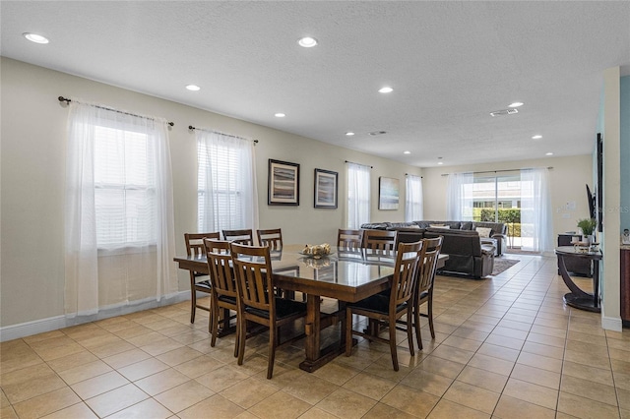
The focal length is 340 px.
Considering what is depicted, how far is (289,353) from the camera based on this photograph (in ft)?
9.07

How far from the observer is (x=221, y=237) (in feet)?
15.3

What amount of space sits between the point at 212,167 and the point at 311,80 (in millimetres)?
1924

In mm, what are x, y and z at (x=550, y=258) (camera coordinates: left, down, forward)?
(-5636, 1165, 8055)

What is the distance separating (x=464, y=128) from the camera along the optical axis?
550cm

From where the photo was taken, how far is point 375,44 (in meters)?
2.73

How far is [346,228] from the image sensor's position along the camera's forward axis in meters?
7.13

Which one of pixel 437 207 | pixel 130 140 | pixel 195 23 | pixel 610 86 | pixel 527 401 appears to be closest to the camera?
pixel 527 401

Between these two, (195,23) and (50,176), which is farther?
(50,176)

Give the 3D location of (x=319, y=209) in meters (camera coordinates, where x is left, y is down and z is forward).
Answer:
(-0.09, -0.01, 6.50)

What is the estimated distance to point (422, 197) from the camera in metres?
10.6

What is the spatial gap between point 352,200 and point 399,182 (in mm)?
2493

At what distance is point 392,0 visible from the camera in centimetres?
214

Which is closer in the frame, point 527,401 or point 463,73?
point 527,401

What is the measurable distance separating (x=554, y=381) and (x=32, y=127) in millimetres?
4808

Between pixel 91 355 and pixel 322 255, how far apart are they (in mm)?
2088

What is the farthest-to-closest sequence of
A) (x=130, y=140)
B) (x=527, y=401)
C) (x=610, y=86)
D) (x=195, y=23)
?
(x=130, y=140), (x=610, y=86), (x=195, y=23), (x=527, y=401)

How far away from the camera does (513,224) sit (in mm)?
9164

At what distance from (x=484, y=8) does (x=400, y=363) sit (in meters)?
2.58

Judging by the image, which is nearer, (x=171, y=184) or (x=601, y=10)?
(x=601, y=10)

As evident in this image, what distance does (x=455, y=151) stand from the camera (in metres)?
7.69

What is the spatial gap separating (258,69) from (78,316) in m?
3.08

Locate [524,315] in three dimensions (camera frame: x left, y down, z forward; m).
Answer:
(-2.34, 1.18, 3.77)
